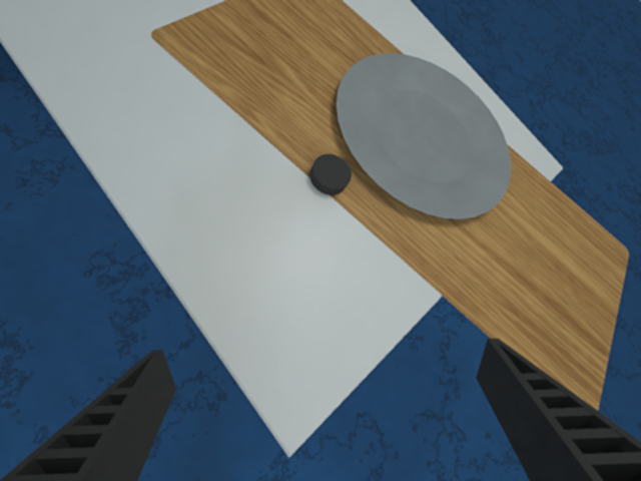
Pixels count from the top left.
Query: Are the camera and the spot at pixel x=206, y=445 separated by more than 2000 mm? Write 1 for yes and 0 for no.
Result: 0
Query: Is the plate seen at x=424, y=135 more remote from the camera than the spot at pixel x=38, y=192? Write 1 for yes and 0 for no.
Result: 0
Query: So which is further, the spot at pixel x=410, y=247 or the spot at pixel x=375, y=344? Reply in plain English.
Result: Out of the spot at pixel x=410, y=247 and the spot at pixel x=375, y=344, the one further from the camera is the spot at pixel x=410, y=247.
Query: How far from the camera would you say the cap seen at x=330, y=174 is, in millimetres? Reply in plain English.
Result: In camera coordinates, the cap seen at x=330, y=174 has a depth of 314 mm.
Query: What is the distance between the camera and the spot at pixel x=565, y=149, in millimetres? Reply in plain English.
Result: The spot at pixel x=565, y=149 lies at roughly 1687 mm from the camera.
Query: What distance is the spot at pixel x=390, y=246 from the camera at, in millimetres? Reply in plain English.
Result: Relative to the camera, the spot at pixel x=390, y=246 sits at a depth of 322 mm.
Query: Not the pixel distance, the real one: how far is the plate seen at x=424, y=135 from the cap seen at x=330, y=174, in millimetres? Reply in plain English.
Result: The Euclidean distance from the plate seen at x=424, y=135 to the cap seen at x=330, y=174 measures 160 mm.
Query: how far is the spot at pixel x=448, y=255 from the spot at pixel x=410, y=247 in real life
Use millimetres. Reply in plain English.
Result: The spot at pixel x=410, y=247 and the spot at pixel x=448, y=255 are 48 mm apart.
